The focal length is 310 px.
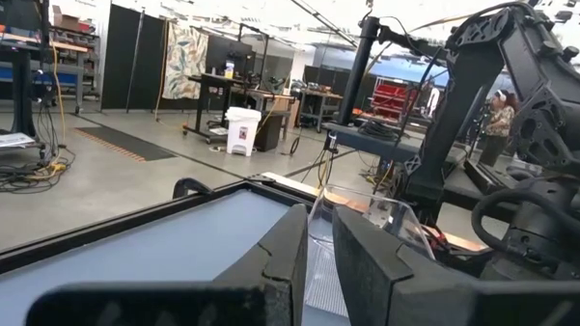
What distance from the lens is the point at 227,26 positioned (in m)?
5.414

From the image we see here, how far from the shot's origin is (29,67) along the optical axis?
8.691 feet

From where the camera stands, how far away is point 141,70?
16.356ft

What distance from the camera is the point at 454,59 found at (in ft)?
1.584

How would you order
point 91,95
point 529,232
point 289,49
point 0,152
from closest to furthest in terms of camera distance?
point 529,232
point 0,152
point 91,95
point 289,49

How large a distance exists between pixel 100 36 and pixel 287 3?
2.884 m

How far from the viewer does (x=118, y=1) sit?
4.599 metres

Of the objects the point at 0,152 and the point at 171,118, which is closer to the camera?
the point at 0,152

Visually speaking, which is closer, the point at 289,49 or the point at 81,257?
the point at 81,257

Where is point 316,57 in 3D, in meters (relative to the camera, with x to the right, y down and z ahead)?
(0.470, -1.904, 5.612)

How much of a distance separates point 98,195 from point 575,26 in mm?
5275

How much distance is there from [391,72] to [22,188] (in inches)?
191.12

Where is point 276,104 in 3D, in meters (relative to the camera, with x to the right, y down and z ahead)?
(-0.202, -0.878, 4.704)

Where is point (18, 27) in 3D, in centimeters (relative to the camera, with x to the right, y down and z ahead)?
(-205.4, -102.7, 235.6)

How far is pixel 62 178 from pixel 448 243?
2783 millimetres

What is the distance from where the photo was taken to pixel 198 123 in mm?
4427

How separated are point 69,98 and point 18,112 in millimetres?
1621

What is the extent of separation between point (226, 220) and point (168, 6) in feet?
18.559

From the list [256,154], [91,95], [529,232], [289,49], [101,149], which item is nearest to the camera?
[529,232]

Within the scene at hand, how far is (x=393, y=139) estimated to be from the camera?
3.457ft

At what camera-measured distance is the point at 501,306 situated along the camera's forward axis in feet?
0.115

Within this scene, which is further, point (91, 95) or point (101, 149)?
point (91, 95)

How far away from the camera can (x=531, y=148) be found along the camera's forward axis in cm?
27.2
